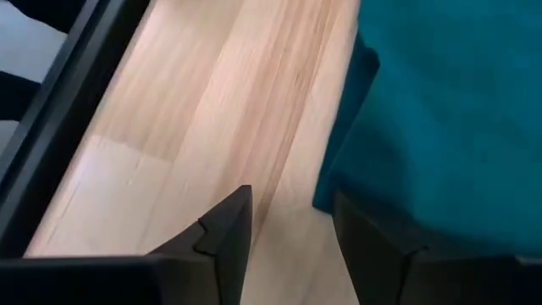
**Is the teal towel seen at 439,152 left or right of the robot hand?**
Right.

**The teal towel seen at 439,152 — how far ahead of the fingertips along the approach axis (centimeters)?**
About 0.8 centimeters.

